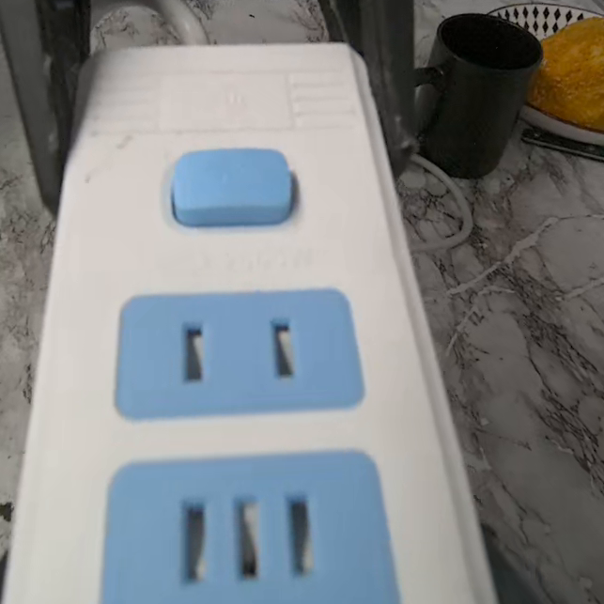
Prompt: From the middle of the image, which direction, right or left, should a sideways sweep go so that it reaches the border having never met the black mug?
a) left
b) right
Response: a

Prompt: Which half of the picture (right or left) would you mask so that the black mug stays visible?
a) right
b) left
Response: b

Prompt: Would the blue button at (235, 187) need a longer hook than the black mug to pull it in to the camera?
a) no
b) yes
Response: a

Prompt: If a depth image from this camera shows near things brighter, would the blue button at (235, 187) appear brighter than the black mug?
a) no
b) yes
Response: b

